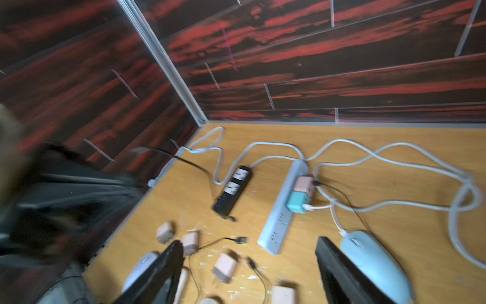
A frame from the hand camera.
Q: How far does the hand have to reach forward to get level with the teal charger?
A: 23.1 centimeters
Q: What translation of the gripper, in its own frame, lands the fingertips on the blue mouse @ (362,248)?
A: right by 20.5 centimeters / down by 19.3 centimeters / forward by 13.7 centimeters
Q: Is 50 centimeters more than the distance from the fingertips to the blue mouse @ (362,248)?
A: yes
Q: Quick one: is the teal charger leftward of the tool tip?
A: no
